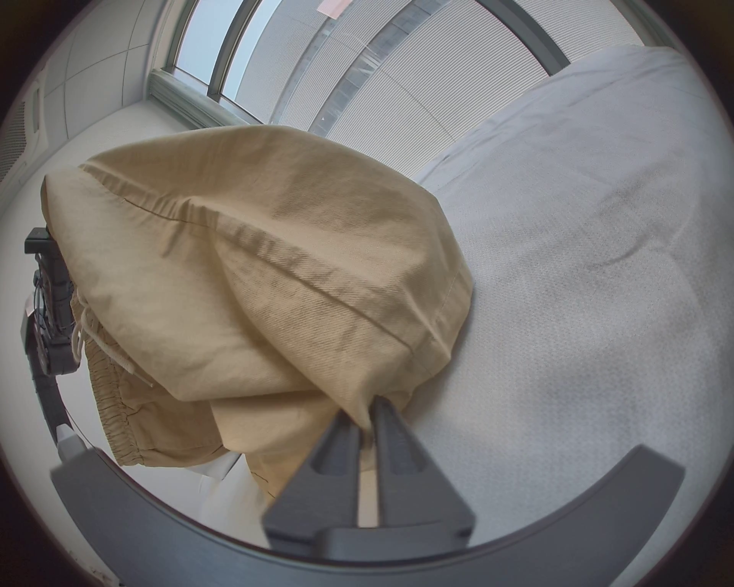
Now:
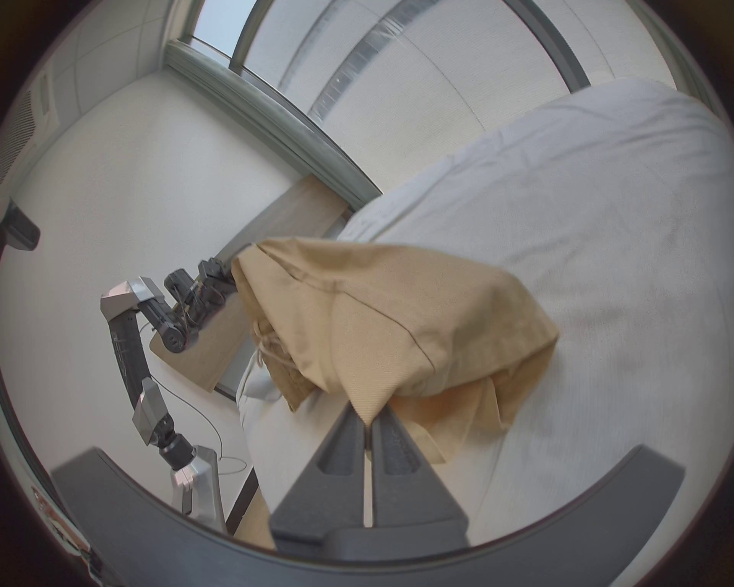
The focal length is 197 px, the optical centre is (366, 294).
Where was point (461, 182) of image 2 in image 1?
[455, 165]
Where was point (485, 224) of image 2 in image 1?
[517, 178]
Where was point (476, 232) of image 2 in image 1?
[506, 191]
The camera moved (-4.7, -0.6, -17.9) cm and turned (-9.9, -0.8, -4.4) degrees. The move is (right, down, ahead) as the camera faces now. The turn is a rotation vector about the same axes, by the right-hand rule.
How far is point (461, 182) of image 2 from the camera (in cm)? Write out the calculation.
Match in image 1: (455, 165)
Lens distortion: too large to triangulate
Estimated depth ≈ 49.2 cm
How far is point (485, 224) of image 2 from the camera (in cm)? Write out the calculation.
Match in image 1: (517, 178)
Lens distortion: too large to triangulate
Estimated depth ≈ 30.6 cm
